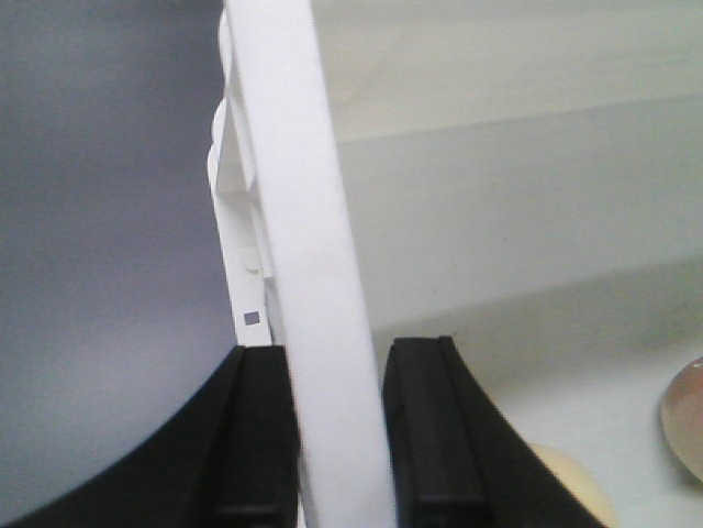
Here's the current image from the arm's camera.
- far object point [525, 509] vs point [409, 380]: point [409, 380]
- proximity winner point [699, 97] vs point [345, 472]: point [345, 472]
- point [305, 298] camera depth: 8 cm
- estimated depth of point [490, 135]: 35 cm
